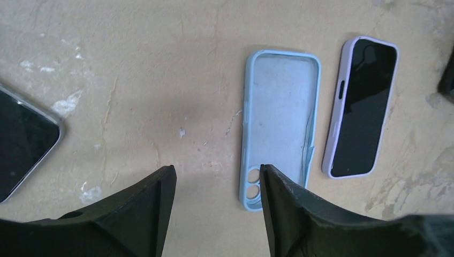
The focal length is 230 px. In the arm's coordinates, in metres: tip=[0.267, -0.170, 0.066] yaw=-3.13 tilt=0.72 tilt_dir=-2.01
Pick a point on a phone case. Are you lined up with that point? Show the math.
Phone case: at (282, 72)
Going straight down, the gripper lands at: (197, 147)
Offset right in the picture: about 0.082 m
Offset up in the picture: about 0.065 m
Picture right, in the arm's axes = (cos(yaw), sin(yaw)) = (cos(-3.13), sin(-3.13)) = (-1.000, -0.012)
Picture up, in the arm's axes = (-sin(yaw), cos(yaw)) = (0.012, -1.000)
Move = offset right * picture right + offset up * picture up = 0.082 * (-1.000, -0.012) + 0.065 * (0.012, -1.000) = (-0.081, -0.066) m
Goal = tip + move = (0.267, -0.170) + (-0.081, -0.066) = (0.186, -0.236) m
Length of the move = sqrt((-0.081)^2 + (-0.066)^2) = 0.104 m
Lined up (within 0.02 m)? 0.104 >= 0.02, so no
